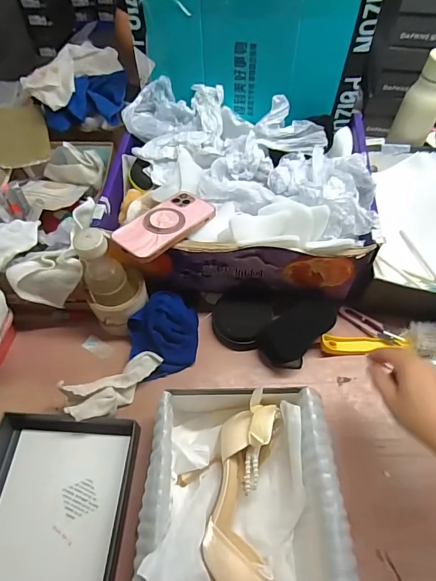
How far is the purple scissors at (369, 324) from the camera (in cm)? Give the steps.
Edge pixels: (339, 310), (403, 346)
Real size parallel to the image plane ≈ 11.6 cm
Apparent size = √((403 − 339)² + (346 − 310)²) = 73 px
Focal length ≈ 390 px
Distance from the camera = focal length × real size ÷ apparent size = 390 × 11.6 ÷ 73 = 62.0 cm
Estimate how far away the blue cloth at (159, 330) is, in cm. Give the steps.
Edge pixels: (162, 290), (162, 377)
Real size parallel to the image plane ≈ 13.0 cm
Apparent size = 377 − 290 = 87 px
Distance from the camera = focal length × real size ÷ apparent size = 390 × 13.0 ÷ 87 = 58.3 cm
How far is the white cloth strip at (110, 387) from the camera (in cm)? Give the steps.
Edge pixels: (64, 395), (163, 360)
Real size parallel to the image plane ≈ 14.9 cm
Apparent size = √((163 − 64)² + (395 − 360)²) = 105 px
Distance from the camera = focal length × real size ÷ apparent size = 390 × 14.9 ÷ 105 = 55.3 cm
